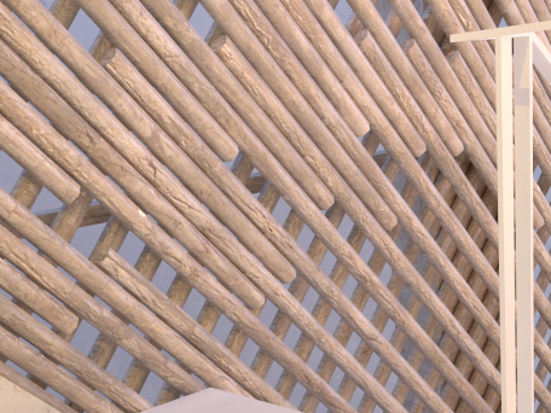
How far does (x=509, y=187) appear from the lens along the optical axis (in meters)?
1.16

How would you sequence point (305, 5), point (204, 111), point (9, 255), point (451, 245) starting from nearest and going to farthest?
point (9, 255) → point (204, 111) → point (305, 5) → point (451, 245)

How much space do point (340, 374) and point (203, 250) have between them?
245 cm

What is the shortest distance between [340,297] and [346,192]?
7.3 inches

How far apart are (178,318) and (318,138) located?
44 centimetres

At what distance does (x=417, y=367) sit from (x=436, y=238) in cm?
29

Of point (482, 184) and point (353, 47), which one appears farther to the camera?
point (482, 184)

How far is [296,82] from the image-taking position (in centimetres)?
183

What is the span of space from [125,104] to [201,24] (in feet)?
6.85

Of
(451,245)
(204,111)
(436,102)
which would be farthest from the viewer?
(451,245)

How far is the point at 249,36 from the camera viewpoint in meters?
1.75

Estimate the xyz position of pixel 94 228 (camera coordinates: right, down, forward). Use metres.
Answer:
(-0.58, 0.08, 3.37)

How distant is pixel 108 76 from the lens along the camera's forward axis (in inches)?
61.4

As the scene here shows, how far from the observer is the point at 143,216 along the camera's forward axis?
1.59m

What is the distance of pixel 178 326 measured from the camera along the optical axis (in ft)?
5.38

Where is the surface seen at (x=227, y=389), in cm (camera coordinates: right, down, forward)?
(-8, 30, 170)

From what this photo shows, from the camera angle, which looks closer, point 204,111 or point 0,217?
point 0,217

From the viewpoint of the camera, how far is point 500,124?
114 centimetres

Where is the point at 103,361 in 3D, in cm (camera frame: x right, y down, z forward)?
(-28, 24, 160)

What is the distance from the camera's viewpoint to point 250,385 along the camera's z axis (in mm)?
1746

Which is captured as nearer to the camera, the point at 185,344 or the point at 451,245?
the point at 185,344

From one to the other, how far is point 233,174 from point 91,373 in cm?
42

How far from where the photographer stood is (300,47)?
183cm
